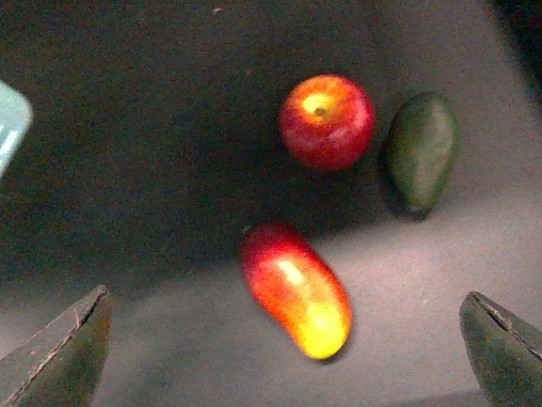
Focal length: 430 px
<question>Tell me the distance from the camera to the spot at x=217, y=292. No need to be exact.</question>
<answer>39 centimeters</answer>
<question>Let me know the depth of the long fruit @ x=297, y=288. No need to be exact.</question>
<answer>33 centimeters</answer>
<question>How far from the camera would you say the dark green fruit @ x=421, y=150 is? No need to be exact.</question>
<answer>34 centimeters</answer>
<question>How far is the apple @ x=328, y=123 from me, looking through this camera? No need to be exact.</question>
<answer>35 centimeters</answer>
